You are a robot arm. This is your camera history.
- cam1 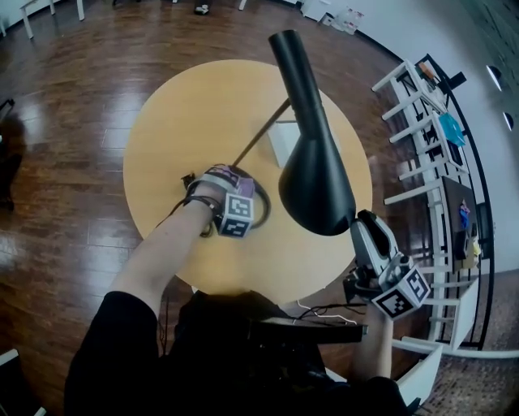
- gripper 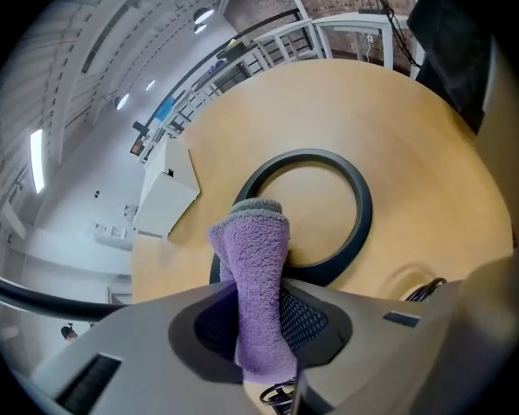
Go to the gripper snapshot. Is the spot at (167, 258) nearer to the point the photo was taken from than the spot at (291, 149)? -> No.
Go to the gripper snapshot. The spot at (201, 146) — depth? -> 12.7 inches.
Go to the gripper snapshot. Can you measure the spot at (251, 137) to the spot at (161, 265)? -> 13.8 inches.
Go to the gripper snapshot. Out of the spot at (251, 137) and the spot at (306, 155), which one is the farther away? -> The spot at (251, 137).
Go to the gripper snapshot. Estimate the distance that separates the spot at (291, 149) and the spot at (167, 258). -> 13.0 inches.
